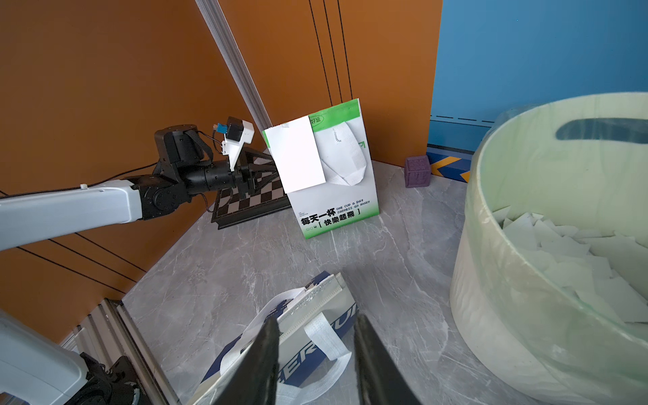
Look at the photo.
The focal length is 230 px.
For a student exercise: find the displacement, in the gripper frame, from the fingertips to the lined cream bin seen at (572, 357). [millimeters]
179 right, then 77 down, then 35 forward
